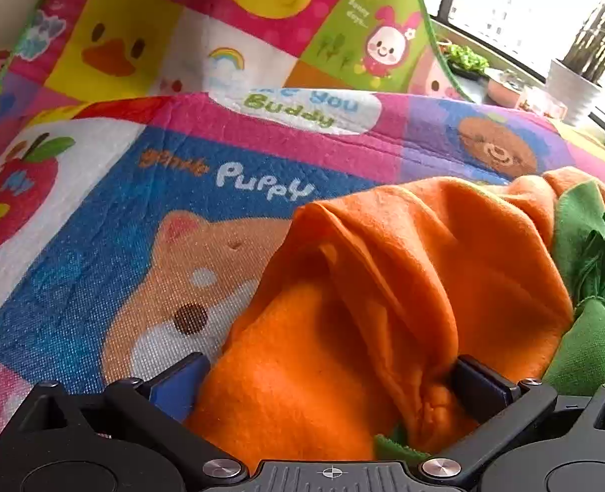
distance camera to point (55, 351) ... 143 mm
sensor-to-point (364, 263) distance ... 143 mm
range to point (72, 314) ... 158 mm
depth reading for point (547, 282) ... 135 mm
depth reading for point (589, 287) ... 140 mm
